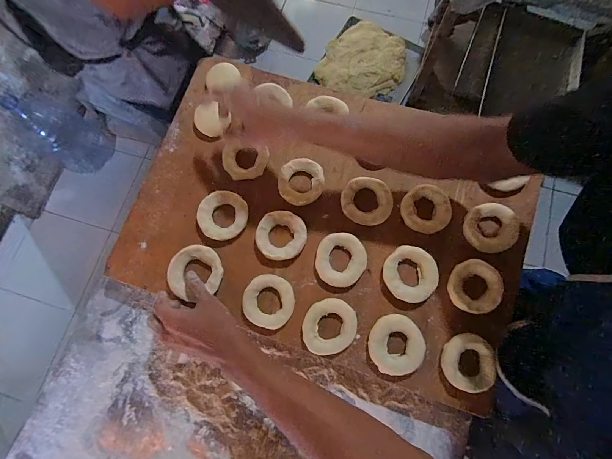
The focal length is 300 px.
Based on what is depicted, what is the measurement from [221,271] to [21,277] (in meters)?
1.613

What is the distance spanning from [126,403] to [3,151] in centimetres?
146.1

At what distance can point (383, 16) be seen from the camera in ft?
5.497

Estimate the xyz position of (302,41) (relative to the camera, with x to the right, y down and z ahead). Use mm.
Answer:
(-13, -667, 1079)

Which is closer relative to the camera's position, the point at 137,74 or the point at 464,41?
the point at 137,74

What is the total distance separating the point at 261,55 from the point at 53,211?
134.7 cm

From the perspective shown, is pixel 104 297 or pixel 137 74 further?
pixel 137 74

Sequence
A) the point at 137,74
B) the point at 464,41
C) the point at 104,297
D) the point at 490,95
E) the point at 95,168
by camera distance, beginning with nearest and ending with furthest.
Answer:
1. the point at 104,297
2. the point at 137,74
3. the point at 464,41
4. the point at 490,95
5. the point at 95,168

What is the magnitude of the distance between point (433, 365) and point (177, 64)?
78.1cm

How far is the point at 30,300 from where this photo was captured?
1432 millimetres

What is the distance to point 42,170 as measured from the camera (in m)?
1.458

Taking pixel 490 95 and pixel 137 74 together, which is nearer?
pixel 137 74

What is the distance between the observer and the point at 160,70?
2.194ft

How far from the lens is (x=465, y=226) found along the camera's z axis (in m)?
0.460

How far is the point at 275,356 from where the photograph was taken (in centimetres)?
47.5

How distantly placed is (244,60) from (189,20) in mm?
393

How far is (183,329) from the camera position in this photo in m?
0.380

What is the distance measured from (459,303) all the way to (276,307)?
10.28 inches

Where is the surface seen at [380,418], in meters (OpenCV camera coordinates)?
(0.111, 0.280, 0.451)

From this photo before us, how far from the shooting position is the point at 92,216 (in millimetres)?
1647

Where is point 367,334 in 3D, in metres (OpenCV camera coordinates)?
(0.089, 0.150, 0.437)

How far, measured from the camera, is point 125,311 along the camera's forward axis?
1.649ft

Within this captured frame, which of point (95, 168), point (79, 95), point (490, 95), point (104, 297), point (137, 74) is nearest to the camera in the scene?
point (104, 297)
